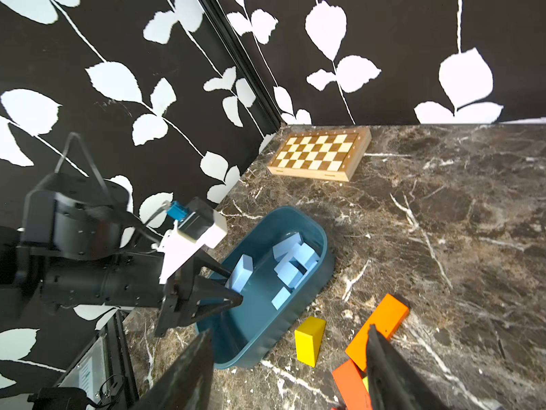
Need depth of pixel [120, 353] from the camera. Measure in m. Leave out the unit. 0.532
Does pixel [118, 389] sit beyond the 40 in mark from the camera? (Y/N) N.
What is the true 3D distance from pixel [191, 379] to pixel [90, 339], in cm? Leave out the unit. 76.1
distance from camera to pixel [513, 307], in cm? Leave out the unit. 23.0
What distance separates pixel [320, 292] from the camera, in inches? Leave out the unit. 14.1
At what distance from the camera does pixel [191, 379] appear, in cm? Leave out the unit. 7.7
